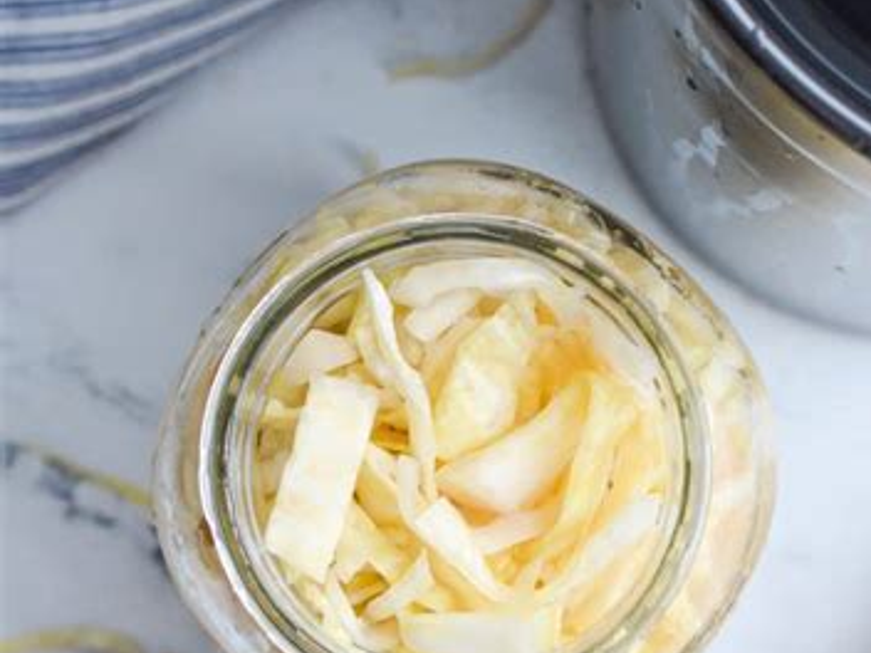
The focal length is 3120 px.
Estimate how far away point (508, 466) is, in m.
0.52
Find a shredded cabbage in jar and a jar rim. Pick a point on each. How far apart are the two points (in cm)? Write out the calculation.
Shredded cabbage in jar: at (461, 463), depth ≈ 51.9 cm
Jar rim: at (258, 372), depth ≈ 51.9 cm
Difference in the image plane ≈ 3.7 cm
Depth difference = 51.9 - 51.9 = 0.0 cm
Straight-line distance = √(difference in the image plane² + depth difference²) = √(3.7² + 0.0²) = 3.7 cm
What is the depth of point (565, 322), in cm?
53.0
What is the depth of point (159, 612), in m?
0.61
